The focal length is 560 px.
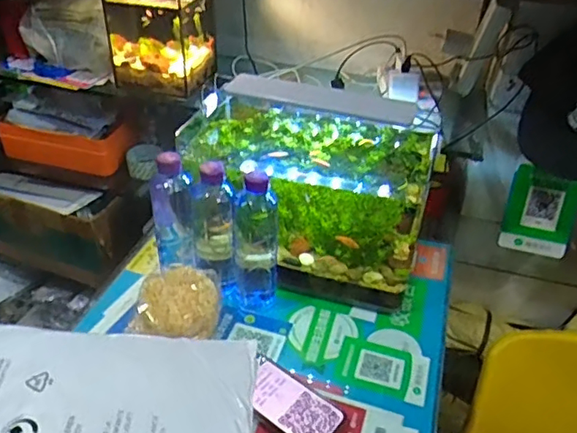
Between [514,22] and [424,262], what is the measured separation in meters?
0.425

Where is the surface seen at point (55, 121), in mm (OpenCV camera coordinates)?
(-553, -225, 1305)

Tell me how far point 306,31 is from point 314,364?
28.05 inches

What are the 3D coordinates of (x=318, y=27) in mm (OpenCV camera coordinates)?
(61, -389, 1151)

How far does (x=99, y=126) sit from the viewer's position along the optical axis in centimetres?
130.4

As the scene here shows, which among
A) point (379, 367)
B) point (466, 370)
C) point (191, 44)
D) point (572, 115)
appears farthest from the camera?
point (466, 370)

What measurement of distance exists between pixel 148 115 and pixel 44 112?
256 mm

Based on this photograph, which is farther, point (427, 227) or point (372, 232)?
point (427, 227)

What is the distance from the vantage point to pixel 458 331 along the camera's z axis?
126.2 centimetres

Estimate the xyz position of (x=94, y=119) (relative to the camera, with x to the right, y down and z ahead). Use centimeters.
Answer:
(-45.6, -22.8, 129.6)

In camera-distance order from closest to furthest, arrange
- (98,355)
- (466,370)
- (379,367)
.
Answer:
1. (98,355)
2. (379,367)
3. (466,370)

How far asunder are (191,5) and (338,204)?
0.504 metres

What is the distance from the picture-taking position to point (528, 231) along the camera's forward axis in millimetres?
1083

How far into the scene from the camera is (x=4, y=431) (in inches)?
16.45

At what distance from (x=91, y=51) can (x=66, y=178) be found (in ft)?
1.233

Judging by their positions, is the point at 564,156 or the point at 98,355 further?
the point at 564,156

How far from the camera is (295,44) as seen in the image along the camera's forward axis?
1187 mm

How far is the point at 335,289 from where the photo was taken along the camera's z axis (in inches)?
34.29

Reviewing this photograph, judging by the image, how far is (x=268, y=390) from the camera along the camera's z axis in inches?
27.80

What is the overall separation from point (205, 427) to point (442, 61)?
83.9 centimetres

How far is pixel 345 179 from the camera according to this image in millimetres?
877

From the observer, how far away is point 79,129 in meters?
1.317

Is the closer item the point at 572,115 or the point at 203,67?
the point at 572,115
